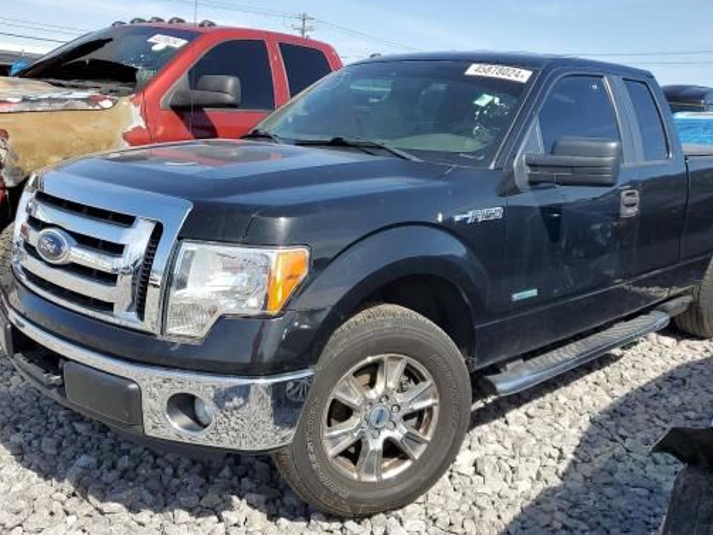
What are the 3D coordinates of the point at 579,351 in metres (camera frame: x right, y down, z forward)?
(1.15, 0.43, 3.82)

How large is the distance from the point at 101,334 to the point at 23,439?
123cm

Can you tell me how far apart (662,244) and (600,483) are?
172 cm

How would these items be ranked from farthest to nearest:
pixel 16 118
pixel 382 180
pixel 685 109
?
pixel 685 109 → pixel 16 118 → pixel 382 180

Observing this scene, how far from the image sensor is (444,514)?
305 centimetres

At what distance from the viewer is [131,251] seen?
2552 millimetres

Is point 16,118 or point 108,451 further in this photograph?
point 16,118

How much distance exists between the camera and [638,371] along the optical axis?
4750 mm

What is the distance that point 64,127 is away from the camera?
4.53 m

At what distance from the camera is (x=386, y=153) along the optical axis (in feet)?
11.0

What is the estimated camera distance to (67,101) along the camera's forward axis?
471cm

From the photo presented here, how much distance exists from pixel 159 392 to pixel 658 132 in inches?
136

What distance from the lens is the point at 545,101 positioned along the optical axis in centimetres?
357

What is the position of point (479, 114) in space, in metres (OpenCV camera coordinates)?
(0.59, -0.73, 3.51)

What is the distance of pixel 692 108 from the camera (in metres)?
12.1

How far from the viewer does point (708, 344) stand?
540cm

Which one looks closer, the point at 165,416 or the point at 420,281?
the point at 165,416

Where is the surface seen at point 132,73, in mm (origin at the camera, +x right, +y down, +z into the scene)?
(-1650, -1432, 5463)

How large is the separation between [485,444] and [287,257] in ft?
5.56

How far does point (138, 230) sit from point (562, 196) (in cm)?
198

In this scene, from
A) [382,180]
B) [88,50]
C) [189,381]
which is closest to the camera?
[189,381]

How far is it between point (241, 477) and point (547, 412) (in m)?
1.74
